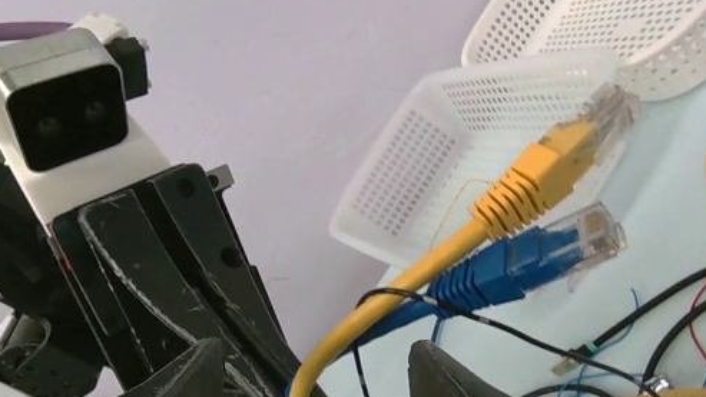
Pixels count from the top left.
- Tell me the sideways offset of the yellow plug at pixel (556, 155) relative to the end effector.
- Right by 5.1cm
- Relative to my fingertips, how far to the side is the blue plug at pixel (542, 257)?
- Right by 4.8cm
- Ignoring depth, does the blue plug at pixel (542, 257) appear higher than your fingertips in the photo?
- Yes
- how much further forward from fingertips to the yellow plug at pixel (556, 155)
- Approx. 1.4cm
